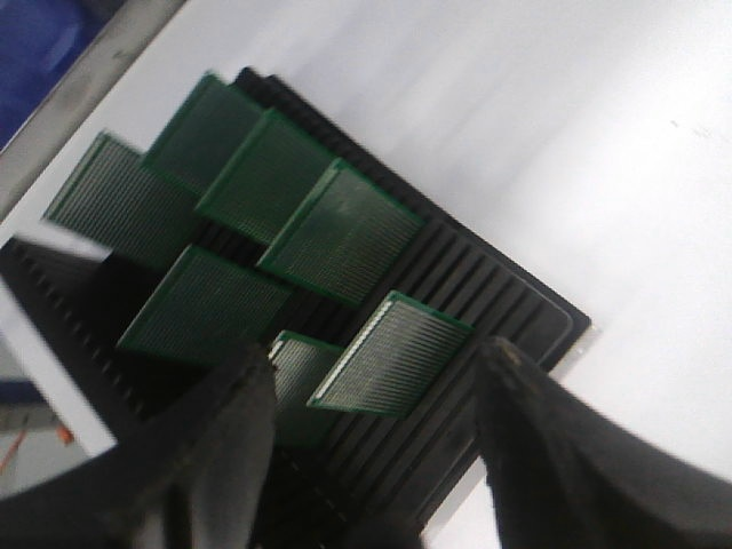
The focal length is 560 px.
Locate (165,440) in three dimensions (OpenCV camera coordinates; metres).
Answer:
(-0.029, 0.027, 0.081)

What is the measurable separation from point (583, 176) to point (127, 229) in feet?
0.88

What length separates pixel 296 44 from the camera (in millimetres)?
401

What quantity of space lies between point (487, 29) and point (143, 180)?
232 mm

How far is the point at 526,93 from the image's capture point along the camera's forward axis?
0.34m

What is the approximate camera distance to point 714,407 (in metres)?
0.28

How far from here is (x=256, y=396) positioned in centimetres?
10.9

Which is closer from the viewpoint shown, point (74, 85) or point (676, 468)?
point (676, 468)

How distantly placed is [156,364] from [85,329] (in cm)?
3.9

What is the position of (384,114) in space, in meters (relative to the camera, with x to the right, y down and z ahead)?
(0.012, -0.088, 0.367)

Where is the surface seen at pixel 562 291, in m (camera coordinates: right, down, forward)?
(0.107, 0.023, 0.309)

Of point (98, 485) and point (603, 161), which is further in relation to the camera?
point (603, 161)

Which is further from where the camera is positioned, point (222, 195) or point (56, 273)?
point (56, 273)

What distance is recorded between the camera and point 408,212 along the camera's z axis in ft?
0.96

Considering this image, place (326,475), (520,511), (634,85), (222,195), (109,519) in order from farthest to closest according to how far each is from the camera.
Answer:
(634,85), (326,475), (222,195), (520,511), (109,519)

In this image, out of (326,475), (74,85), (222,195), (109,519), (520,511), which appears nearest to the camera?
(109,519)

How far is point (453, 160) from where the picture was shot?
345 mm

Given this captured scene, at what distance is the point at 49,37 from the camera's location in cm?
39.0

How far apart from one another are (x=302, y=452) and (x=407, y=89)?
231 millimetres

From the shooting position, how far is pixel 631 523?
6.5 cm

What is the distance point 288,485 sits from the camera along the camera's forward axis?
287mm

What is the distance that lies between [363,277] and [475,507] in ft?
0.44

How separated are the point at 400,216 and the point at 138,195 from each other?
0.511 feet
